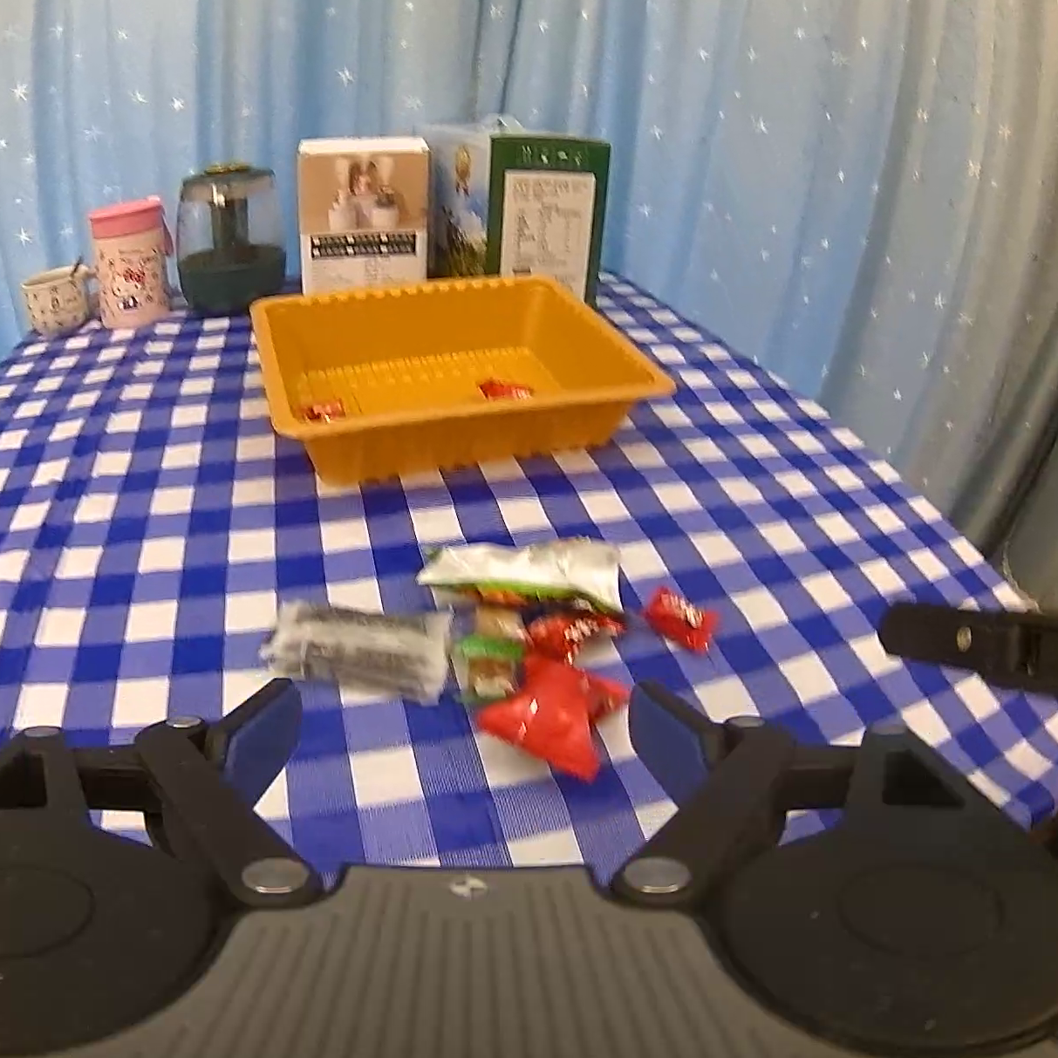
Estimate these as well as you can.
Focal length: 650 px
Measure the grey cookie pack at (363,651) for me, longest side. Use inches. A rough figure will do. approximately 3 in
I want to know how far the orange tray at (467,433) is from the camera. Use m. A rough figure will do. approximately 0.42 m
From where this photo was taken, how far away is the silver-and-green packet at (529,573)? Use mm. approximately 336 mm
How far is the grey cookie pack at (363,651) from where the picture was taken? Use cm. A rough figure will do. approximately 29 cm
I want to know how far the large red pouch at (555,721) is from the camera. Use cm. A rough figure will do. approximately 25 cm
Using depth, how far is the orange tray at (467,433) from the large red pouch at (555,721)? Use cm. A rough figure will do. approximately 22 cm
